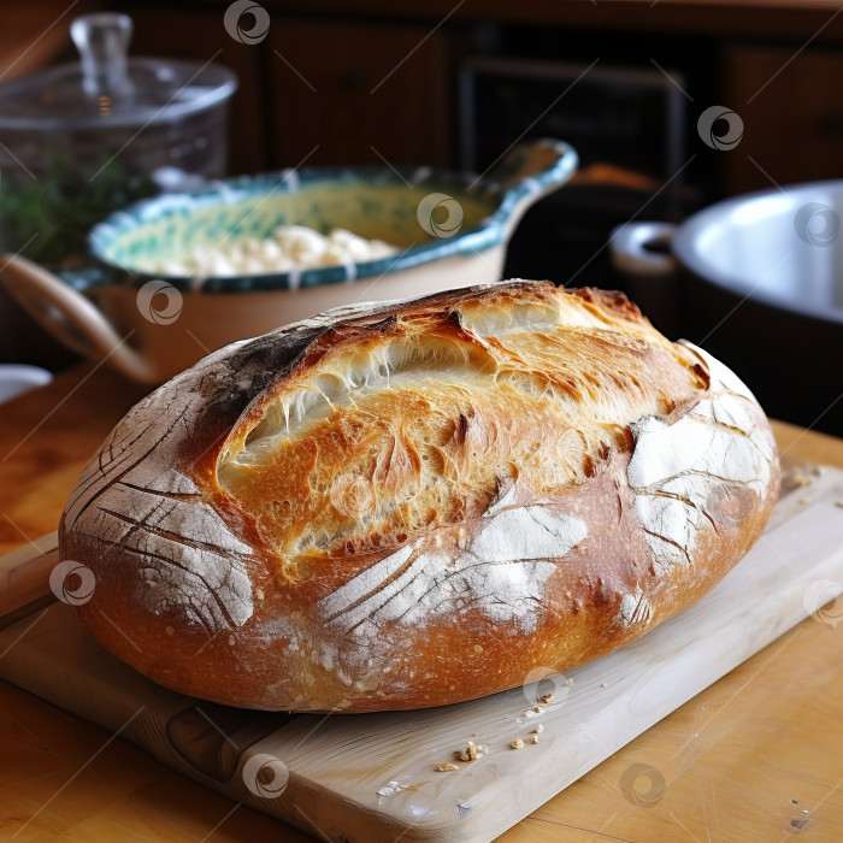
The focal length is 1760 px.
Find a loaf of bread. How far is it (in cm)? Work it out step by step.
Pixel: (417, 502)
Edges: (65, 555), (768, 435)
Span in pixels = sqrt((768 - 65)**2 + (555 - 435)**2) = 713 px
Real span ~ 29.1 cm
Distance from the camera = focal length * real span / span in pixels = 1760 * 29.1 / 713 = 71.8 cm
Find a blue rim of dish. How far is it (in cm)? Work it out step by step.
Pixel: (313, 177)
Edges: (68, 278), (570, 177)
Span in pixels = sqrt((570 - 68)**2 + (278 - 177)**2) = 512 px
Real span ~ 29.7 cm
Distance from the camera = focal length * real span / span in pixels = 1760 * 29.7 / 512 = 102.1 cm
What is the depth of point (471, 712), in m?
0.719
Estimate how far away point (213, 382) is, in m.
0.735
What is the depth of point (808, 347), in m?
0.936
